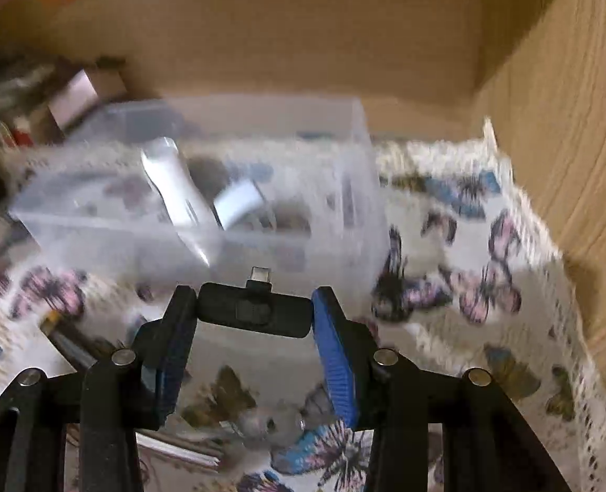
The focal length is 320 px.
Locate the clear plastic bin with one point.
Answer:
[286,206]

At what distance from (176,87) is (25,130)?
0.194 meters

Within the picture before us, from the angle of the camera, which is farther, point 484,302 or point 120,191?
point 120,191

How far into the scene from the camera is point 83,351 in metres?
0.169

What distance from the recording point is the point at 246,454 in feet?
0.494

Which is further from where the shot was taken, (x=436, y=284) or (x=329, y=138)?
(x=329, y=138)

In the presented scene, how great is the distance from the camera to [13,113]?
0.745ft

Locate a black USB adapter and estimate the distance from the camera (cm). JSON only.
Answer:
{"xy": [255, 308], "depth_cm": 11.4}

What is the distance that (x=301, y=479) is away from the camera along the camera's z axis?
14.3 centimetres

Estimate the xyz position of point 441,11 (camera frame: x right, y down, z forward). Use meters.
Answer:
(0.163, -0.242, 0.258)

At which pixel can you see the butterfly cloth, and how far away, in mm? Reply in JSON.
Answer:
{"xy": [460, 269], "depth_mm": 236}

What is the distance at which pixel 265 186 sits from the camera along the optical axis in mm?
294

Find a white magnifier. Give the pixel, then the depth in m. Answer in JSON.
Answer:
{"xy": [171, 185], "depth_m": 0.247}

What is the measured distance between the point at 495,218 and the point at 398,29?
0.218m

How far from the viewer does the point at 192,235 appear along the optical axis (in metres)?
0.161

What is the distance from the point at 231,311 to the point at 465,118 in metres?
0.379

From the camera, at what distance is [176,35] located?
0.939ft

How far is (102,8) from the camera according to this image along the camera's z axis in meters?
0.245

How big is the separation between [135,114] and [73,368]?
0.238 metres

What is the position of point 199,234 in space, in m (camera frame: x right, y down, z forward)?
(-0.053, -0.006, 0.161)

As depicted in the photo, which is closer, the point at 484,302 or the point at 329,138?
the point at 484,302
